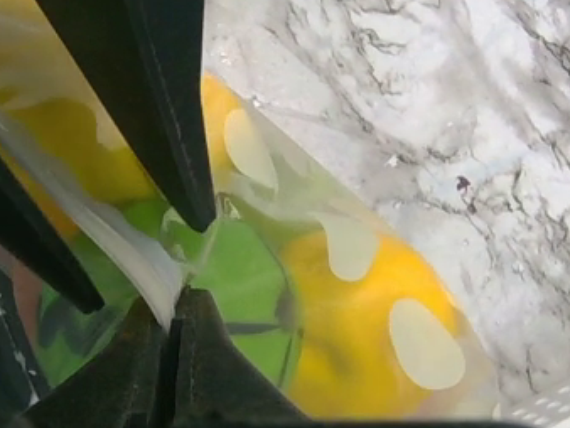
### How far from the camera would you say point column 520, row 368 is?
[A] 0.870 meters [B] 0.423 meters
[B] 0.423 meters

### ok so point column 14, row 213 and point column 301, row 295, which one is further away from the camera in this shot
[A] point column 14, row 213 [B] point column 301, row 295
[B] point column 301, row 295

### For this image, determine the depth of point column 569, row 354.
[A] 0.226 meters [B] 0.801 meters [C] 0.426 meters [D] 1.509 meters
[C] 0.426 meters

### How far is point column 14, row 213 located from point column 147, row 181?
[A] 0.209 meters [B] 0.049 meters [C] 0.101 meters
[B] 0.049 meters

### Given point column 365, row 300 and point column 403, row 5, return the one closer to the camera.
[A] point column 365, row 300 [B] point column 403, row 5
[A] point column 365, row 300

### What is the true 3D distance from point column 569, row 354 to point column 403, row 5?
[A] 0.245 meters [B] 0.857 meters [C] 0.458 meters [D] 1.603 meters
[A] 0.245 meters

